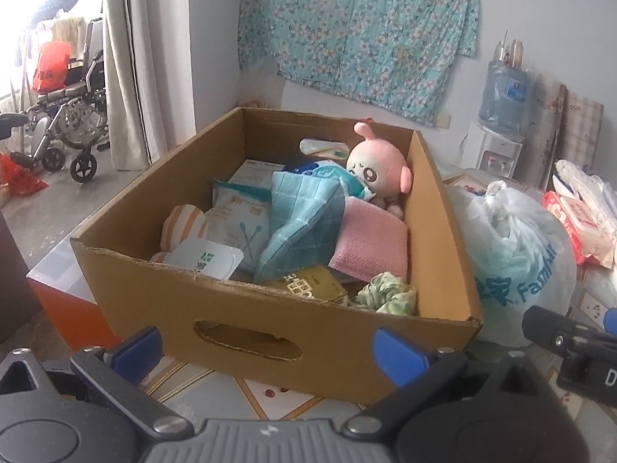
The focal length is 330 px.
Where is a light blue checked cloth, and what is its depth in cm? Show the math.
Pixel: (307, 205)
Endpoints: (270, 225), (337, 237)
Apparent span = sqrt((337 - 270)**2 + (237 - 225)**2) = 68 px
Actual span ~ 7.8 cm
Distance from the camera = focal length * actual span / apparent span = 330 * 7.8 / 68 = 37.9 cm
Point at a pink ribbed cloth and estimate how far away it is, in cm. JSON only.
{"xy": [371, 245], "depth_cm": 34.7}
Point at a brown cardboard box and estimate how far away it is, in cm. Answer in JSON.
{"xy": [332, 338], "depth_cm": 20.0}
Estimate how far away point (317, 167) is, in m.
0.460
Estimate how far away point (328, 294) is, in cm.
29.0
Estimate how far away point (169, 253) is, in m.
0.292
